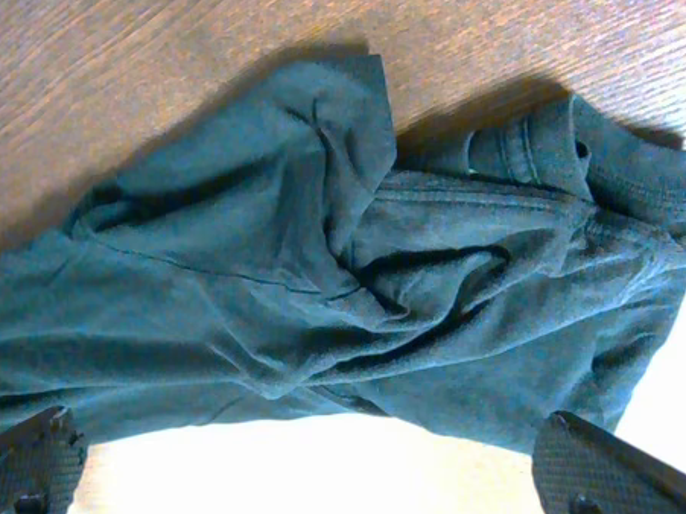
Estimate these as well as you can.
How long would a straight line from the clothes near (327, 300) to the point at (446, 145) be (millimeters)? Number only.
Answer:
86
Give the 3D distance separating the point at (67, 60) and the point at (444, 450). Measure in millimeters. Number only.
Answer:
311
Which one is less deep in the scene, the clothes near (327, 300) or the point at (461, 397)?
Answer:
clothes near (327, 300)
